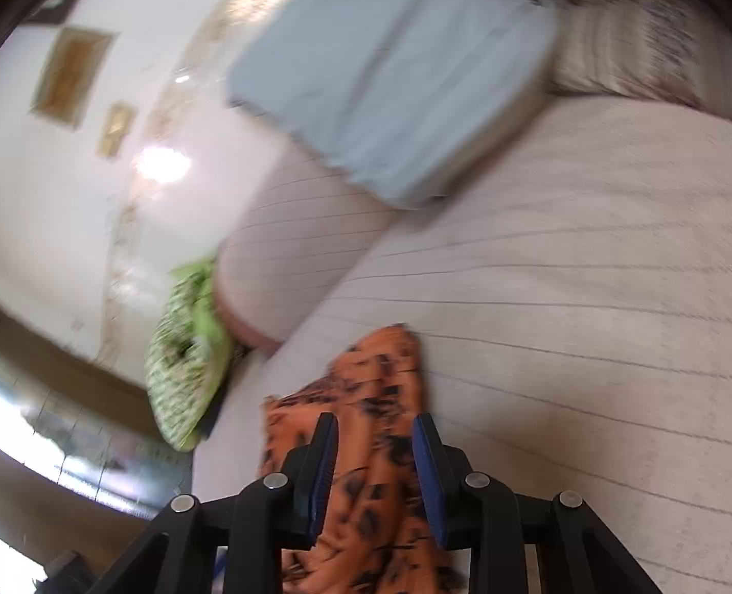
1. between the light blue pillow located at <391, 80> and the green patterned cushion located at <186, 365> which is further from camera
Answer in a sentence.
Between the green patterned cushion located at <186, 365> and the light blue pillow located at <391, 80>, the one that lies farther from the camera is the green patterned cushion.
2. Give me the range from the camera to the bed located at <594, 335>. (Unit: cm) Answer in a sentence.
The photo places the bed located at <594, 335> at a depth of 15.4 centimetres.
3. For the log: distance between pixel <461, 333> and the green patterned cushion located at <186, 365>? (Unit: cm) Answer in a sentence.
Measured in 3D, the distance from pixel <461, 333> to the green patterned cushion located at <186, 365> is 56.2 centimetres.
4. Looking at this photo, what's the depth of the pinkish bolster located at <293, 243>? (Unit: cm) Answer in a sentence.
The pinkish bolster located at <293, 243> appears at a camera distance of 53.0 centimetres.
5. Pixel <467, 449> further away than pixel <142, 372>? Reply YES or NO.
NO
6. Which has the larger distance to the camera, pixel <192, 194> or pixel <273, 271>? Answer in a sentence.
Of the pair pixel <192, 194> and pixel <273, 271>, the one farther out is pixel <192, 194>.
7. In the actual world, pixel <192, 194> is how far from the light blue pillow located at <391, 80>? (Unit: cm) Answer in a sentence.
The 3D distance between pixel <192, 194> and the light blue pillow located at <391, 80> comes to 67.1 centimetres.
